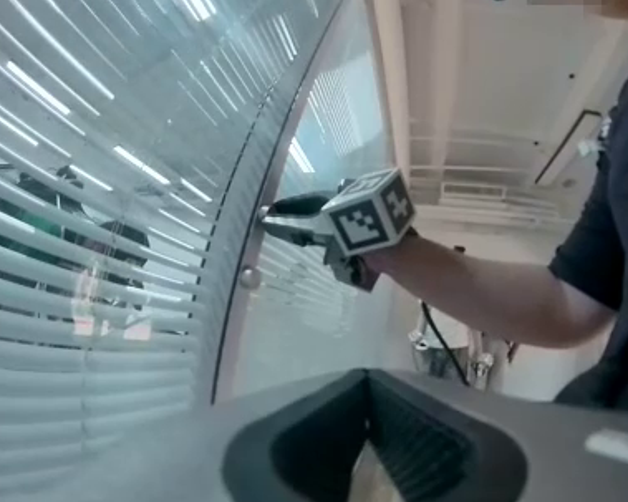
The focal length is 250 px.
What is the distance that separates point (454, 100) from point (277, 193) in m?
2.982

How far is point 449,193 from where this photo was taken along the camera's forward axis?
318.5 centimetres

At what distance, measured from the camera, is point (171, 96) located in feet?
0.817

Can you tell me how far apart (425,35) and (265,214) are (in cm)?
271.9

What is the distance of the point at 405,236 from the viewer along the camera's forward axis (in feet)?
0.925

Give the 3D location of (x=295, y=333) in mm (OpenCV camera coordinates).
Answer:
(-45, 193, 571)

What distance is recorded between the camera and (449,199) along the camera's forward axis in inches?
127.35

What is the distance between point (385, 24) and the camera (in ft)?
3.589

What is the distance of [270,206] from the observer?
1.304 feet

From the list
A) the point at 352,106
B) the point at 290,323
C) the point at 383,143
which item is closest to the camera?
the point at 290,323

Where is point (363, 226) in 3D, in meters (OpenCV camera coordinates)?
(0.051, -0.026, 0.252)

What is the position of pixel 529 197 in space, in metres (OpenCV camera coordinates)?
(3.158, -0.799, 2.844)

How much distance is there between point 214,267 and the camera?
341 mm

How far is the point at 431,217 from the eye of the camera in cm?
350.9

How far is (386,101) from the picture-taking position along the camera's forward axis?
4.550 feet

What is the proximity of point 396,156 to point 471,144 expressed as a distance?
170.3 centimetres

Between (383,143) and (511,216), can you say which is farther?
(511,216)

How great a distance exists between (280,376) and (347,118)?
812 mm

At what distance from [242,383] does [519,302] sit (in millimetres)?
423

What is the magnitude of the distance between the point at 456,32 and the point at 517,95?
3.444ft

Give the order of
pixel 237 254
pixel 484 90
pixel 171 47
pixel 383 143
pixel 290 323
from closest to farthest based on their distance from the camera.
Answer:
pixel 171 47
pixel 237 254
pixel 290 323
pixel 383 143
pixel 484 90

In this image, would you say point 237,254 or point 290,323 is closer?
point 237,254

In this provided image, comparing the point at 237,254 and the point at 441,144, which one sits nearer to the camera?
the point at 237,254
